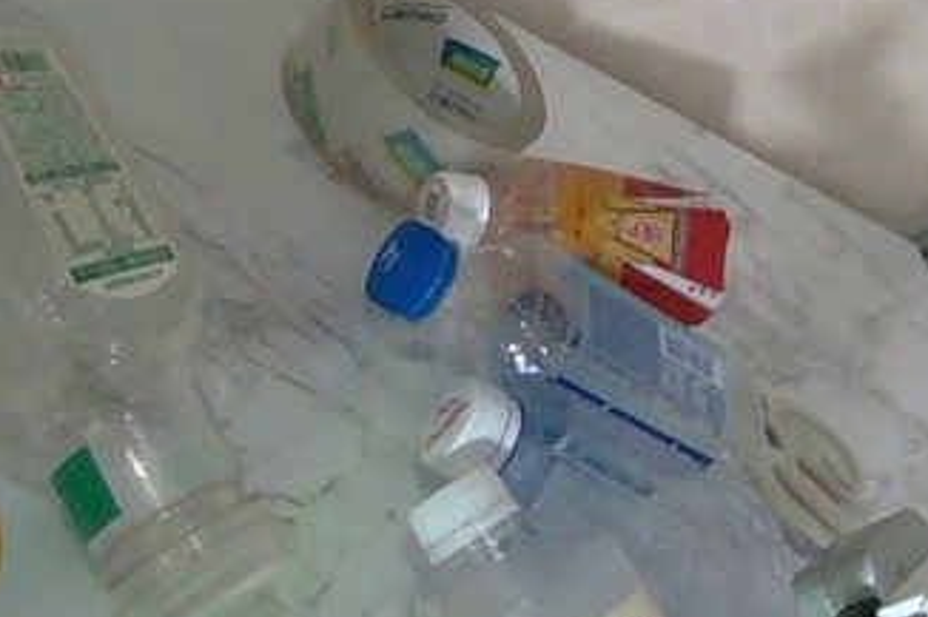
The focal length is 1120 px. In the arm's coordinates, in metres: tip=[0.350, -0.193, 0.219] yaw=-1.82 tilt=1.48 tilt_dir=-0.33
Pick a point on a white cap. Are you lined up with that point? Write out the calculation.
White cap: pixel (471, 504)
Where the gripper would land if lowered straight down: below the picture
Gap right in the picture: about 0.108 m
Gap up in the picture: about 0.142 m
Picture right, in the arm's axes = (cos(yaw), sin(yaw)) = (cos(-1.82), sin(-1.82)) = (-0.247, -0.969)
Picture up, in the arm's axes = (-sin(yaw), cos(yaw)) = (0.969, -0.247)
Move = gap right * picture right + gap up * picture up = 0.108 * (-0.247, -0.969) + 0.142 * (0.969, -0.247) = (0.111, -0.140) m
Goal = tip + move = (0.350, -0.193) + (0.111, -0.140) = (0.461, -0.333) m
Distance to move = sqrt(0.111^2 + (-0.140)^2) = 0.179 m
Lined up (within 0.02 m)? 0.179 >= 0.02, so no
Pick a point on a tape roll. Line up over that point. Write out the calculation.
Tape roll: pixel (408, 83)
Where the gripper would land if lowered straight down: below the picture
Gap right in the picture: about 0.054 m
Gap up in the picture: about 0.296 m
Picture right, in the arm's axes = (cos(yaw), sin(yaw)) = (cos(-1.82), sin(-1.82)) = (-0.247, -0.969)
Picture up, in the arm's axes = (-sin(yaw), cos(yaw)) = (0.969, -0.247)
Move = gap right * picture right + gap up * picture up = 0.054 * (-0.247, -0.969) + 0.296 * (0.969, -0.247) = (0.273, -0.125) m
Goal = tip + move = (0.350, -0.193) + (0.273, -0.125) = (0.623, -0.318) m
Distance to move = sqrt(0.273^2 + (-0.125)^2) = 0.300 m
Already lined up (within 0.02 m)? 0.300 >= 0.02, so no
